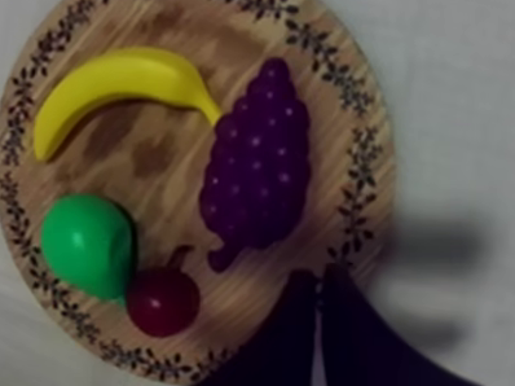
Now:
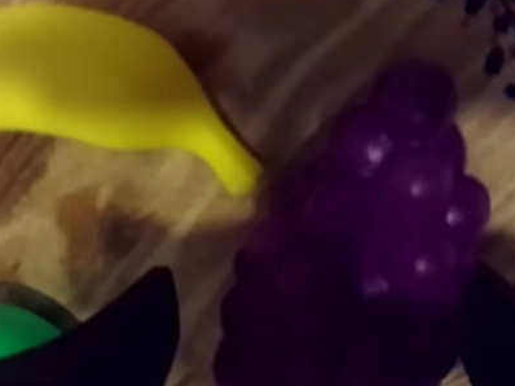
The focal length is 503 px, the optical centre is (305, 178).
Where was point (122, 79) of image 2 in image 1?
[173, 72]
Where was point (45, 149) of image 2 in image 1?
[133, 119]
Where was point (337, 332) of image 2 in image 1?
[240, 148]
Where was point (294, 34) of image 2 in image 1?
[239, 64]
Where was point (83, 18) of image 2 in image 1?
[161, 52]
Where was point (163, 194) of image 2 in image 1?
[184, 137]
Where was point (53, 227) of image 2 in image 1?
[129, 159]
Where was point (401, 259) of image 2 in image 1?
[262, 117]
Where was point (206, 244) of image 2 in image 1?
[201, 161]
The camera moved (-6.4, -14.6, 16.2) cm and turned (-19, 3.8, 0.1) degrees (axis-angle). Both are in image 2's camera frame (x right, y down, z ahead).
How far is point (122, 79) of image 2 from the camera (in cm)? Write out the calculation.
Same point in image 1: (173, 72)
Lens distortion: too large to triangulate
Estimated depth ≈ 11.2 cm
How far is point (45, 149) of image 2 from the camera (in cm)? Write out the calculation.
Same point in image 1: (133, 119)
Lens distortion: too large to triangulate
Estimated depth ≈ 15.3 cm
